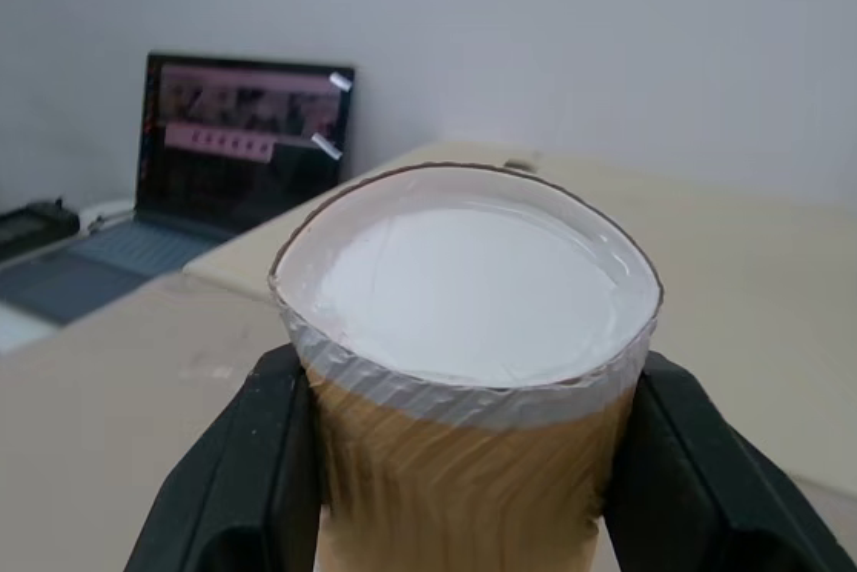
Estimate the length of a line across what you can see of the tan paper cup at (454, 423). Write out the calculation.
True size ~ 3.9 cm
Edge pixels: (312, 386), (609, 465)
Apparent size = sqrt((609 - 312)**2 + (465 - 386)**2) = 307 px
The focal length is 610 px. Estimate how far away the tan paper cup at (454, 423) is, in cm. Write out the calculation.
Distance = focal length * true size / apparent size = 610 * 3.9 / 307 = 7.7 cm
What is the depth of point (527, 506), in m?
0.07
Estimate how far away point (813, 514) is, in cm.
6.2
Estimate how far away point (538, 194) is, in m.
0.10
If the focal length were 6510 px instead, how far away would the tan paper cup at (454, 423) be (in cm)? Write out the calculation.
Distance = focal length * true size / apparent size = 6510 * 3.9 / 307 = 82.7 cm
